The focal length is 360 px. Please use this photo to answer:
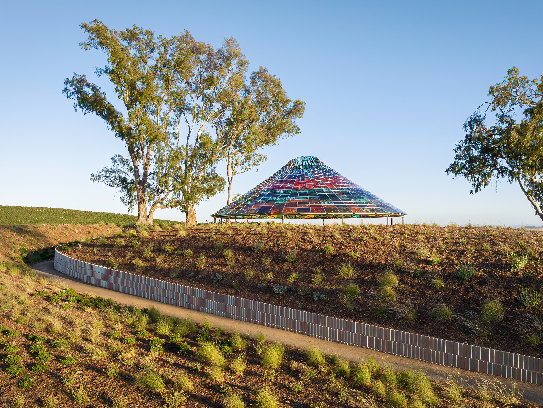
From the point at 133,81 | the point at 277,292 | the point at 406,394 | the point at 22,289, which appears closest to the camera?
the point at 406,394

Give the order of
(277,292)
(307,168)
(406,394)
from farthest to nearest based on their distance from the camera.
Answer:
(307,168) > (277,292) > (406,394)

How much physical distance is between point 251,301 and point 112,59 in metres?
22.7

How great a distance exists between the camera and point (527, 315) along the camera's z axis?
840 centimetres

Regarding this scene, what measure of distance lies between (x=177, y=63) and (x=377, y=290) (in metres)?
24.4

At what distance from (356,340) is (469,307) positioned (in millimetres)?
3079

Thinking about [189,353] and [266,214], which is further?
[266,214]

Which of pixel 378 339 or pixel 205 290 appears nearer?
pixel 378 339

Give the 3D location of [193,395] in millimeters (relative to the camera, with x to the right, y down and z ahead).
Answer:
(-1464, 3629, 6899)

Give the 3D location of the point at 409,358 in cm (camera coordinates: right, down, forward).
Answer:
(326, 365, 836)

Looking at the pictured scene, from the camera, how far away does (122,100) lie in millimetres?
26958

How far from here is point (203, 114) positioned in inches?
1260

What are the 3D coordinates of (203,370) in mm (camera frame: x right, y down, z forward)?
(-1456, 3573, 7805)

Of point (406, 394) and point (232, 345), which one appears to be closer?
point (406, 394)

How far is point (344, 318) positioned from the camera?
32.2ft

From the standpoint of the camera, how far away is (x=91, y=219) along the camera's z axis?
158ft

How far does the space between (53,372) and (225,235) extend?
9641 mm

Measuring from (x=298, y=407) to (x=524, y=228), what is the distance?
52.6 feet

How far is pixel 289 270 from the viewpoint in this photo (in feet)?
41.7

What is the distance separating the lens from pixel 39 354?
8.66m

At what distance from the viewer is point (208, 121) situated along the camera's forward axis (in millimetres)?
32402

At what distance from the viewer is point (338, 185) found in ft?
103

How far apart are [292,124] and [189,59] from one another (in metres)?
12.0
